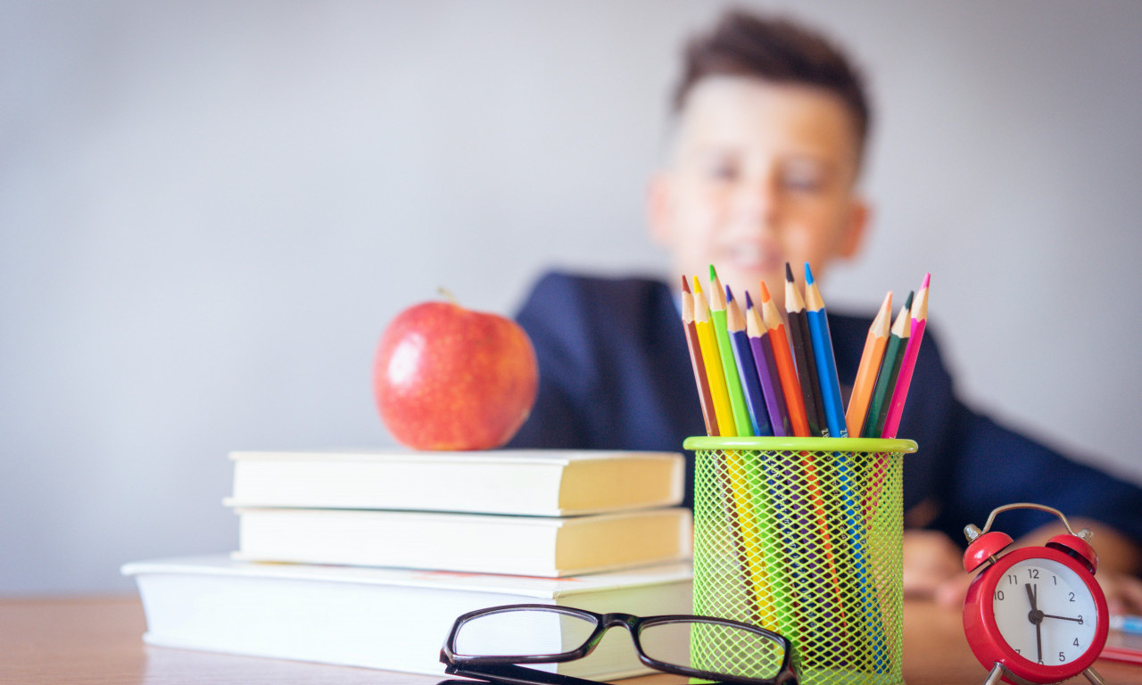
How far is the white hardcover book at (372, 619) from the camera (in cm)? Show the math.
Opposite edges: (142, 602), (688, 612)
True span ≈ 26.6 cm
Span in pixels = √((688 − 142)² + (612 − 602)²) = 546 px
Focal length ≈ 860 px
Depth = focal length × true span / span in pixels = 860 × 26.6 / 546 = 41.9 cm
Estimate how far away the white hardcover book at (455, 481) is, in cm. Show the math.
Opposite edges: (233, 484), (683, 484)
True span ≈ 22.8 cm
Span in pixels = 683 − 233 = 450 px
Depth = focal length × true span / span in pixels = 860 × 22.8 / 450 = 43.6 cm
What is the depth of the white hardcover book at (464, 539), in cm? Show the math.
Opposite edges: (238, 541), (692, 541)
True span ≈ 23.0 cm
Span in pixels = 692 − 238 = 454 px
Depth = focal length × true span / span in pixels = 860 × 23.0 / 454 = 43.6 cm
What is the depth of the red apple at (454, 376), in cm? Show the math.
Opposite edges: (371, 374), (538, 374)
True span ≈ 9.6 cm
Span in pixels = 538 − 371 = 167 px
Depth = focal length × true span / span in pixels = 860 × 9.6 / 167 = 49.4 cm
